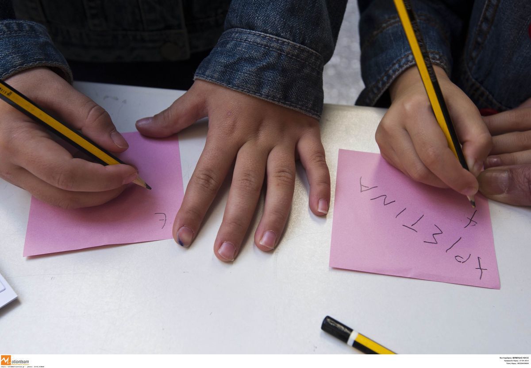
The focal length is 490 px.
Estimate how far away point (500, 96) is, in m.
0.287
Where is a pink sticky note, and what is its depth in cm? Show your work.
Location: (408, 226)
Opposite edges: (336, 195), (497, 264)
Size in the image = √((497 − 336)² + (264 − 195)²) = 175 px
True size ≈ 7.8 cm
Depth = focal length × true size ÷ size in the image = 490 × 7.8 ÷ 175 = 21.8 cm
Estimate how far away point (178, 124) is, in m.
0.239
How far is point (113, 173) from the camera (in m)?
0.208
